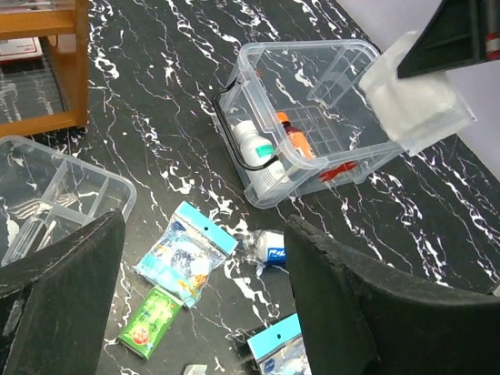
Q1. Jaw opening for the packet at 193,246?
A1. 65 mm

